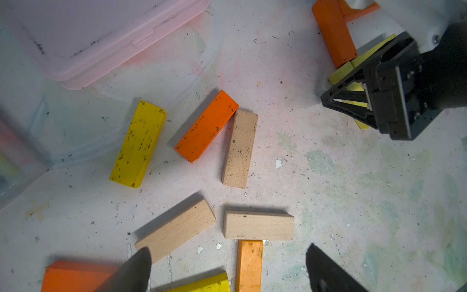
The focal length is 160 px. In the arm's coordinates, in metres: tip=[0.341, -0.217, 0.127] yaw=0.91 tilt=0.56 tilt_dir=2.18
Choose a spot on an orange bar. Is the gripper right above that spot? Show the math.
Orange bar: at (326, 10)
Spot straight below the gripper: (212, 204)
Error right in the picture ≈ 0.154 m
Error up in the picture ≈ 0.243 m
Picture right, in the arm's axes = (cos(yaw), sin(yaw)) = (cos(0.91), sin(0.91)) = (0.614, 0.790)
Picture up, in the arm's axes = (-sin(yaw), cos(yaw)) = (-0.790, 0.614)
Move = error right × picture right + error up × picture up = 0.154 × (0.614, 0.790) + 0.243 × (-0.790, 0.614) = (-0.097, 0.271) m
Target = tip + move = (0.341, -0.217) + (-0.097, 0.271) = (0.244, 0.054) m
Length of the move = √((-0.097)² + 0.271²) = 0.288 m
Lined up (within 0.02 m)? 0.288 ≥ 0.02, so no
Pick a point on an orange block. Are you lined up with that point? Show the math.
Orange block: at (211, 122)
Spot straight below the gripper: (212, 204)
Error right in the picture ≈ -0.002 m
Error up in the picture ≈ 0.094 m
Picture right, in the arm's axes = (cos(yaw), sin(yaw)) = (cos(0.91), sin(0.91)) = (0.614, 0.790)
Picture up, in the arm's axes = (-sin(yaw), cos(yaw)) = (-0.790, 0.614)
Move = error right × picture right + error up × picture up = -0.002 × (0.614, 0.790) + 0.094 × (-0.790, 0.614) = (-0.075, 0.056) m
Target = tip + move = (0.341, -0.217) + (-0.075, 0.056) = (0.266, -0.161) m
Length of the move = √((-0.075)² + 0.056²) = 0.094 m
Lined up (within 0.02 m)? 0.094 ≥ 0.02, so no
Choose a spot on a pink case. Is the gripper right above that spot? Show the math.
Pink case: at (78, 38)
Spot straight below the gripper: (212, 204)
Error right in the picture ≈ -0.133 m
Error up in the picture ≈ 0.164 m
Picture right, in the arm's axes = (cos(yaw), sin(yaw)) = (cos(0.91), sin(0.91)) = (0.614, 0.790)
Picture up, in the arm's axes = (-sin(yaw), cos(yaw)) = (-0.790, 0.614)
Move = error right × picture right + error up × picture up = -0.133 × (0.614, 0.790) + 0.164 × (-0.790, 0.614) = (-0.211, -0.004) m
Target = tip + move = (0.341, -0.217) + (-0.211, -0.004) = (0.130, -0.221) m
Length of the move = √((-0.211)² + (-0.004)²) = 0.211 m
Lined up (within 0.02 m)? 0.211 ≥ 0.02, so no
